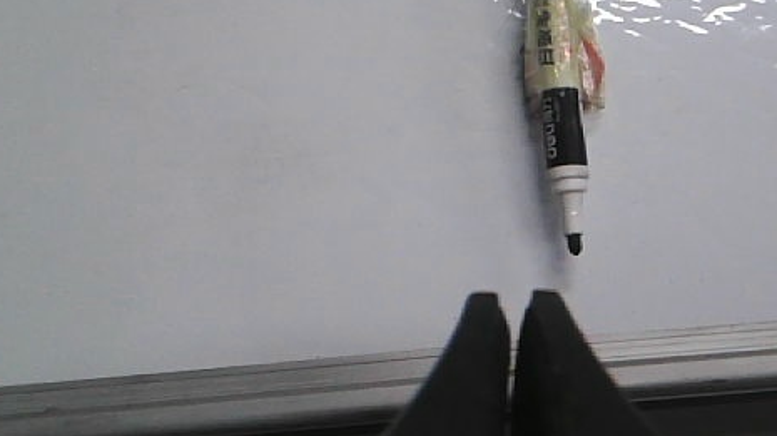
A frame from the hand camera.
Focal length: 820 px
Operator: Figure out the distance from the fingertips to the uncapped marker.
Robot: The uncapped marker lies roughly 17.9 centimeters from the fingertips.
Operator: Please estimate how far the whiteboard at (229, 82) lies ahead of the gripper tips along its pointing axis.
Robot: Depth-wise, along the approach, the whiteboard lies in front of the fingers by 20.0 centimeters.
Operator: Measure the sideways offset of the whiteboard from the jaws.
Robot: The lateral shift required before the jaws line up with the whiteboard is 10.3 centimeters to the left.
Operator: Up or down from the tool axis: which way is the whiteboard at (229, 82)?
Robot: For pointing at the whiteboard at (229, 82), the required vertical shift in the gripper's own frame is down.
